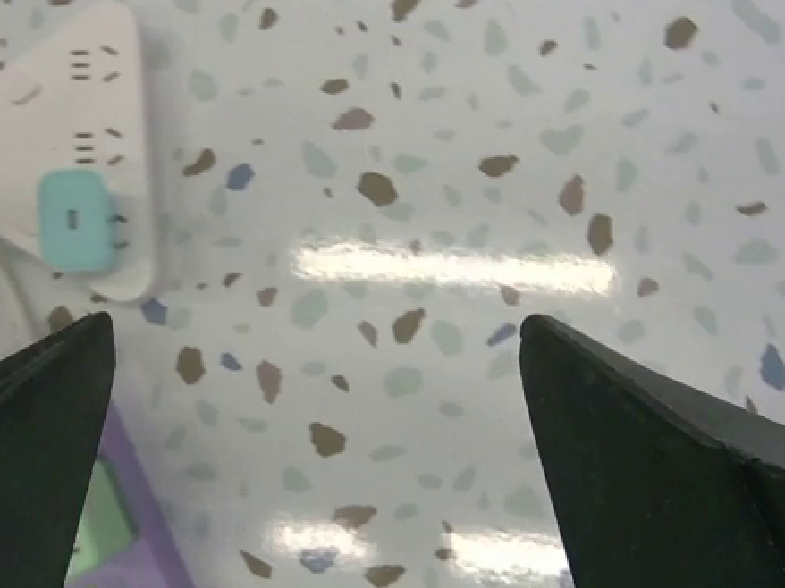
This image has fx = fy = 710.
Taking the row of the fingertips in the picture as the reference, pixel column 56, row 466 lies below it.
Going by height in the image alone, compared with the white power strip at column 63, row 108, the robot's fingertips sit lower.
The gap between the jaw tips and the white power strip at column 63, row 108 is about 241 mm.
